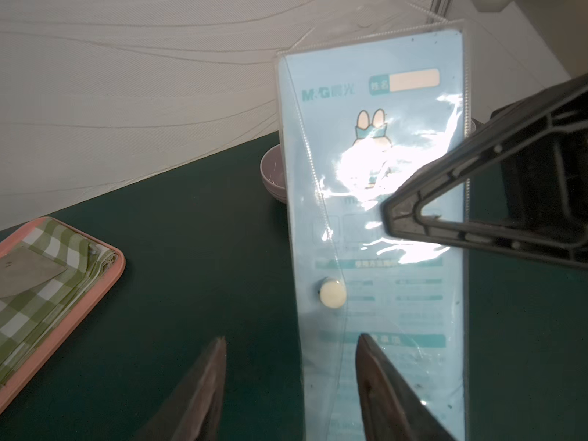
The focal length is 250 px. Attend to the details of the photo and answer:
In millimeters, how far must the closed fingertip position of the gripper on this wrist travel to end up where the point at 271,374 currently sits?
209

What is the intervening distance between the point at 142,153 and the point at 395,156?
492mm

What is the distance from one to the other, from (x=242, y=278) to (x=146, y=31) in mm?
371

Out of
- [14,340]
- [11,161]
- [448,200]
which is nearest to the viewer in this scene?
[448,200]

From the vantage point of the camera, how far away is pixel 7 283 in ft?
1.058

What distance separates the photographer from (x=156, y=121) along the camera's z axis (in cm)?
43.8

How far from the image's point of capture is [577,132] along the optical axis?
0.082 meters

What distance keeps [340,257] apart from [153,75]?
0.445 metres

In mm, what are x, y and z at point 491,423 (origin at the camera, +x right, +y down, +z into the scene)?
(189, 181, 243)

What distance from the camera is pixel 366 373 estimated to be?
87mm

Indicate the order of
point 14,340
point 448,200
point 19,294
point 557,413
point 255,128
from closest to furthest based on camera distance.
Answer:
point 448,200 < point 557,413 < point 14,340 < point 19,294 < point 255,128

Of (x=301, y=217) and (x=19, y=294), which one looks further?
(x=19, y=294)

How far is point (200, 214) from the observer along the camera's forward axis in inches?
16.38

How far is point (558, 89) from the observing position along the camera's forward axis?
0.082 metres

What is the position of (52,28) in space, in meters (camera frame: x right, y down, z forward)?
(-0.314, -0.234, 0.308)

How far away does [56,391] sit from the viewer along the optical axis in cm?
27.0

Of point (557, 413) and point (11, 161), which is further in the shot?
point (11, 161)

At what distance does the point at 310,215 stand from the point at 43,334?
388 mm

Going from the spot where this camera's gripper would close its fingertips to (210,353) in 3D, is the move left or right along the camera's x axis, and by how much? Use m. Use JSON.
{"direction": "left", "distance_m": 0.026}

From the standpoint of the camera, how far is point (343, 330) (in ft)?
0.395

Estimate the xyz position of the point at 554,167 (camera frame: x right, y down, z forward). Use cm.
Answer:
(8.9, -1.7, 8.5)

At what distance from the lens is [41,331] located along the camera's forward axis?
30.0 centimetres

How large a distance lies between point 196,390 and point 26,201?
0.552 meters

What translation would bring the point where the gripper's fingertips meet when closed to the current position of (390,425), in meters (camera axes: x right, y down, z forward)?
(0.028, 0.004, -0.028)

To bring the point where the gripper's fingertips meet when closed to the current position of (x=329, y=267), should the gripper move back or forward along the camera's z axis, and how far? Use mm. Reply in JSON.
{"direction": "forward", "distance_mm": 21}

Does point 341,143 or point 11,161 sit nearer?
point 341,143

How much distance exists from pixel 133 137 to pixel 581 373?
675 millimetres
